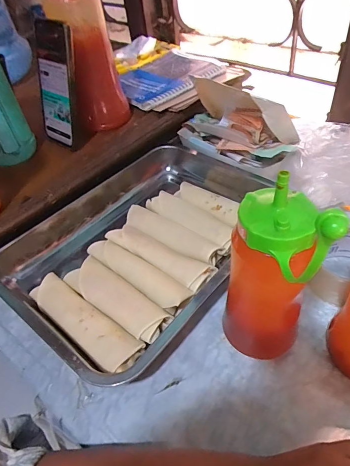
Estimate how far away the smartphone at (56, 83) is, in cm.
46.9
